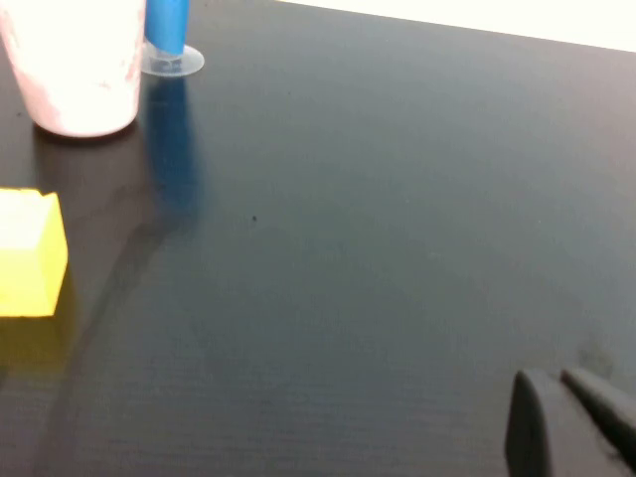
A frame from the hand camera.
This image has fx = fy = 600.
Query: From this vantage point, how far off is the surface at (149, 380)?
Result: ~23.4cm.
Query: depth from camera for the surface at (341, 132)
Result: ~40.5cm.
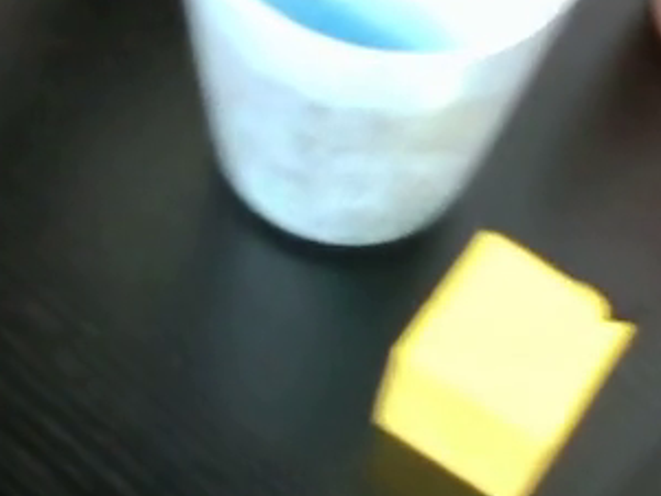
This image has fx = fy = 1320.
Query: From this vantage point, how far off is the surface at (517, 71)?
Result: ~26.2cm.
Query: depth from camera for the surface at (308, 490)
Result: ~29.2cm.
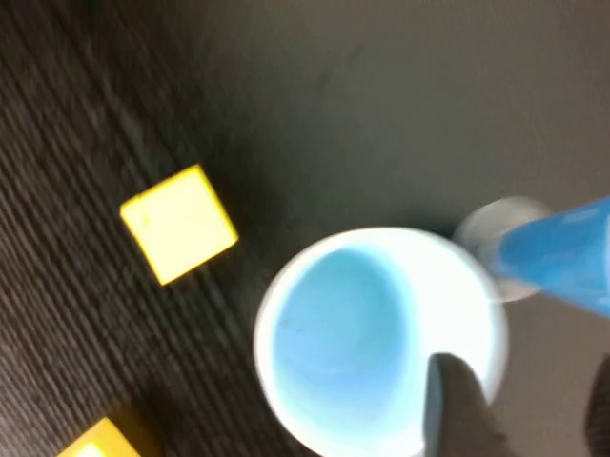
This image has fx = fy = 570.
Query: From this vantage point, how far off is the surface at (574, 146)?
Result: ~33.8cm.
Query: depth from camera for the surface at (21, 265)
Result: ~28.7cm.
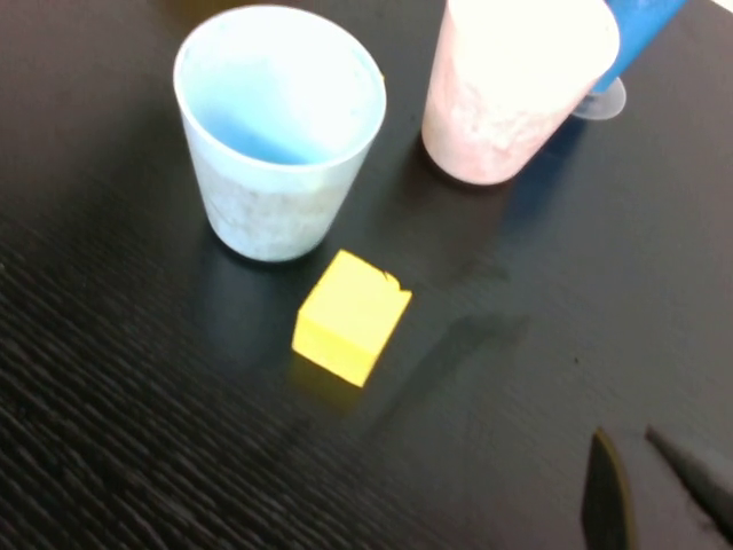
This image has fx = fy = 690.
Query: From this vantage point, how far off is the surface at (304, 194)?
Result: ~27.1cm.
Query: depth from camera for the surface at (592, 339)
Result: ~35.5cm.
